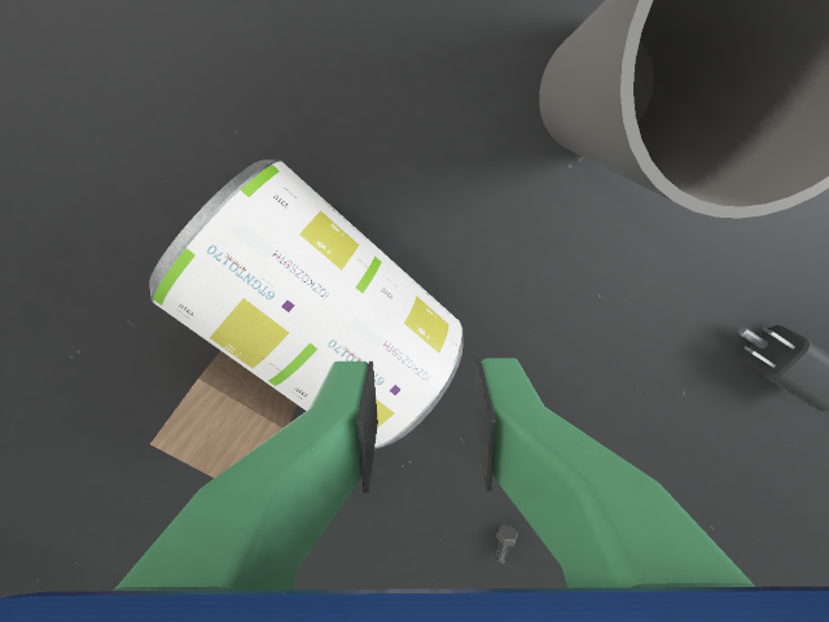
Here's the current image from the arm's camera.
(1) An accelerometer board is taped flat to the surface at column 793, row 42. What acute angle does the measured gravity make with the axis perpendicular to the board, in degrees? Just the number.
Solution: 83
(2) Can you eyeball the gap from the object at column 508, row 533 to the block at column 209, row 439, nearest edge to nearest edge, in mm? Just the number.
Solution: 164
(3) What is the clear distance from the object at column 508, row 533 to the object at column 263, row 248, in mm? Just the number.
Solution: 139
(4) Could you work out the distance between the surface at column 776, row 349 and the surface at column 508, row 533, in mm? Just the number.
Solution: 190
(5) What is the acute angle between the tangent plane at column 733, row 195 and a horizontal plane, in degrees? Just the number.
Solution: 83
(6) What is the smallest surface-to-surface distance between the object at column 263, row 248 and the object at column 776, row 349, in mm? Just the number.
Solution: 154
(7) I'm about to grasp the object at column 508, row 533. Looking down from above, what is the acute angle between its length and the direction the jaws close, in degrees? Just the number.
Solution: 82
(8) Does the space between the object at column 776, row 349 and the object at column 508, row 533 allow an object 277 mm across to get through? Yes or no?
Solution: no
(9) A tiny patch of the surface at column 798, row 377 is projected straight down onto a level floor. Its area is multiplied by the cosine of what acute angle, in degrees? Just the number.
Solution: 2
